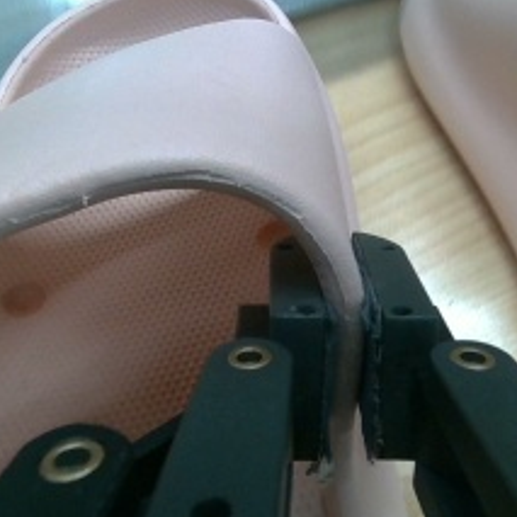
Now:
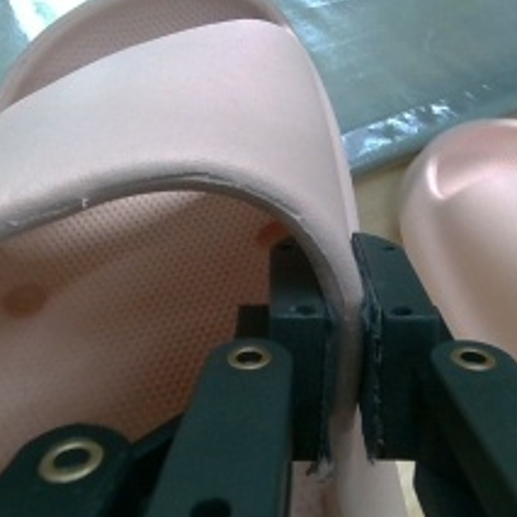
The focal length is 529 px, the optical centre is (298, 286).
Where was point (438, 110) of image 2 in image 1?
out of view
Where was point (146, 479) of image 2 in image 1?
on the gripper
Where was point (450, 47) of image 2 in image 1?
out of view
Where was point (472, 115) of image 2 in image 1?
out of view
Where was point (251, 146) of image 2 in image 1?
moved
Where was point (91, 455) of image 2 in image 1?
on the gripper
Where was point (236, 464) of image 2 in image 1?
on the gripper
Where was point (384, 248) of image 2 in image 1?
on the gripper
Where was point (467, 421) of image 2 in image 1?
on the gripper
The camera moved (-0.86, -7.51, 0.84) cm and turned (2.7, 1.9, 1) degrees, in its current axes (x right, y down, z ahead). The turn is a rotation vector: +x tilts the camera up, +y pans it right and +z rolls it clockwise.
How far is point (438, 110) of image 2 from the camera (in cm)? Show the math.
In image 1: out of view, so can't triangulate
Depth by eye: about 28.6 cm
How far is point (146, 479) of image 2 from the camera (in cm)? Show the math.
In image 1: it moves with the camera, so can't triangulate
Depth by eye: about 6.6 cm
